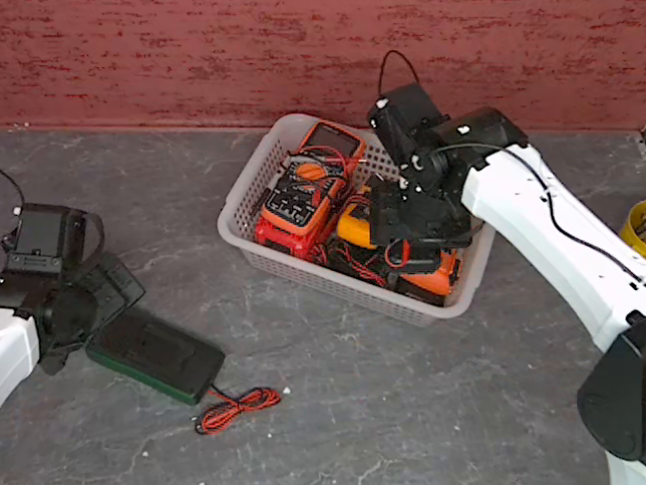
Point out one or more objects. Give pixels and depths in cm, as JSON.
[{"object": "green black multimeter face down", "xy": [182, 365], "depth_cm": 92.8}]
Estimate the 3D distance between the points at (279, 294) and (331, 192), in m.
0.172
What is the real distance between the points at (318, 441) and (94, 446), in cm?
27.6
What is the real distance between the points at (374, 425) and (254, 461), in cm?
15.7
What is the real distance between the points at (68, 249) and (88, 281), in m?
0.103
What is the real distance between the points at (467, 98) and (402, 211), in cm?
50.6
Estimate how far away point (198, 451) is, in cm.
89.3
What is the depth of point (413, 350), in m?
0.981
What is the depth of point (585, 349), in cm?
98.1
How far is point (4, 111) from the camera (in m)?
1.247
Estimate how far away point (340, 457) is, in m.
0.885
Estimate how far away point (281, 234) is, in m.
0.979
